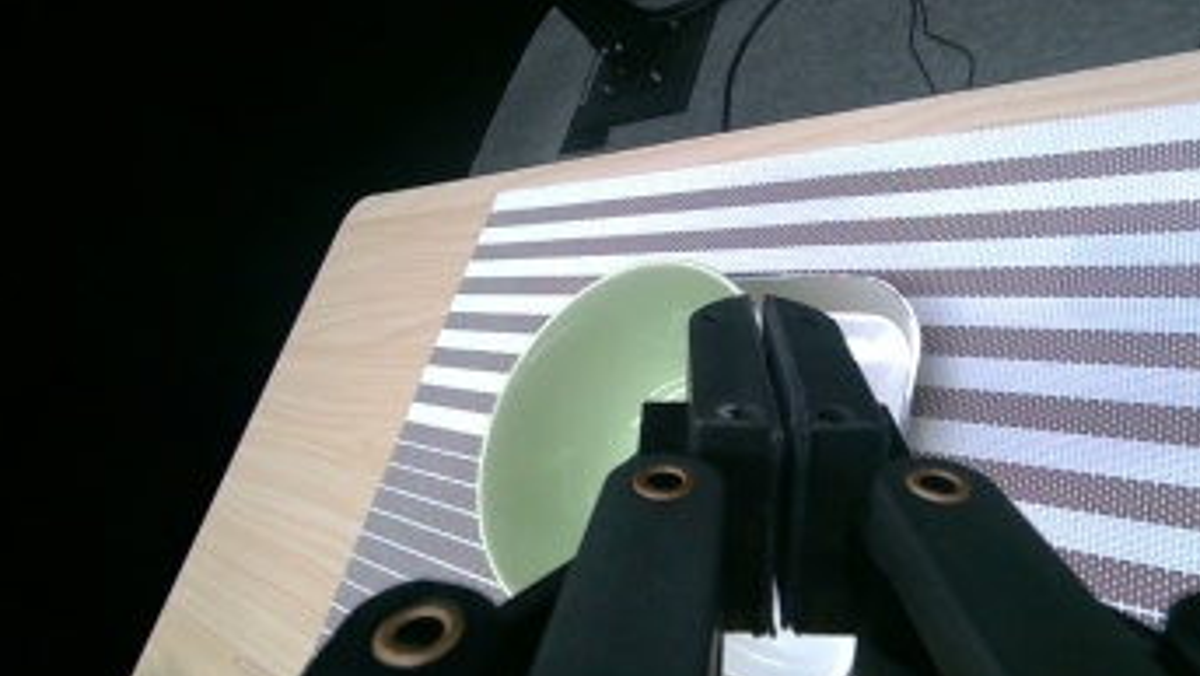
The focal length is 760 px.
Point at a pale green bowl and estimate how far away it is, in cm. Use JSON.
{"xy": [603, 362], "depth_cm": 29.3}
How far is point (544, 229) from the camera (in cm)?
43.3
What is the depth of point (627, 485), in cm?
7.0
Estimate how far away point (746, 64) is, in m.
1.483
